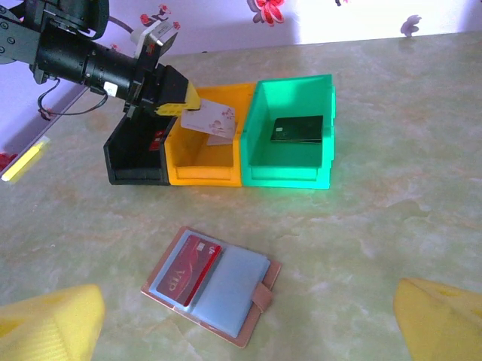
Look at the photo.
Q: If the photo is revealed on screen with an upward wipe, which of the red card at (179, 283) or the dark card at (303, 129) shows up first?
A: the red card
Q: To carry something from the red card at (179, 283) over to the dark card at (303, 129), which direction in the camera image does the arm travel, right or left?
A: right
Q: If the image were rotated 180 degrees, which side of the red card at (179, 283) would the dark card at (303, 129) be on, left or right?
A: left
